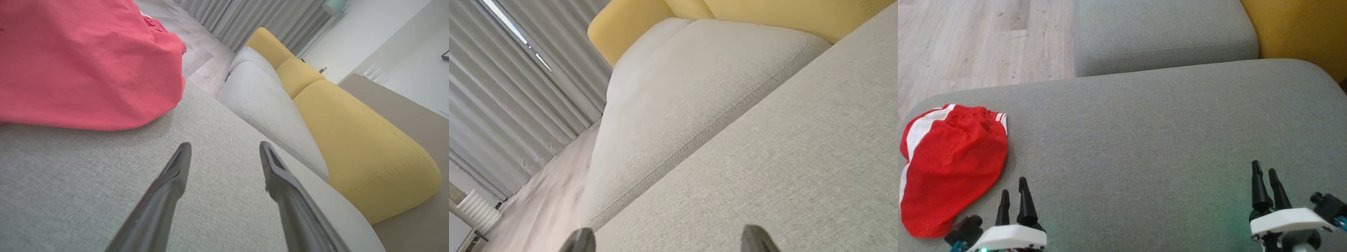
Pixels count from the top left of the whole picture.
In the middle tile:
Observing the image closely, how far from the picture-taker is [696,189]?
35.7 cm

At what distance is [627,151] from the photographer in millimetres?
725

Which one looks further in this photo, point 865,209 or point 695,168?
point 695,168

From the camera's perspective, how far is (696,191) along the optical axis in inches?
13.85

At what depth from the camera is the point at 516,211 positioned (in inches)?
120.04

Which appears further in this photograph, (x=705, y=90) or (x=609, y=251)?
(x=705, y=90)

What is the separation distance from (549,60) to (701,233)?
367.1 centimetres

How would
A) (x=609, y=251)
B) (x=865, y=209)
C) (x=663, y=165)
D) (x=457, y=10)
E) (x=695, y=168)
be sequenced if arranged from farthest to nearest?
(x=457, y=10)
(x=663, y=165)
(x=695, y=168)
(x=609, y=251)
(x=865, y=209)

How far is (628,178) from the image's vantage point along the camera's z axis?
0.65 m

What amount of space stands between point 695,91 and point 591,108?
3229 mm

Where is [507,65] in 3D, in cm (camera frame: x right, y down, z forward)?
(-159.2, -57.1, 364.8)

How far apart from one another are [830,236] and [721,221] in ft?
0.31

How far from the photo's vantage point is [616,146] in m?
0.81

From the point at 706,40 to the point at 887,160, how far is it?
32.97 inches

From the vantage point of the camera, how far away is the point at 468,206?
3.09 meters

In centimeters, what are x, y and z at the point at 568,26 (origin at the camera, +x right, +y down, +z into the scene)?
(-97.9, -89.8, 362.8)

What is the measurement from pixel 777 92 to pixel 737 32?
18.91 inches

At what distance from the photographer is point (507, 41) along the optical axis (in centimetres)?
359.6

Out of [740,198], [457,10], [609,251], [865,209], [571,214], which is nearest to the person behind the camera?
[865,209]

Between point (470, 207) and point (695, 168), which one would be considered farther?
point (470, 207)

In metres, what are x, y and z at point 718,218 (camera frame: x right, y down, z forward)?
(0.037, 0.074, 0.287)

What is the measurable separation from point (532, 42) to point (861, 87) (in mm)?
3693

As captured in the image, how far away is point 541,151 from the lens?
12.692 ft
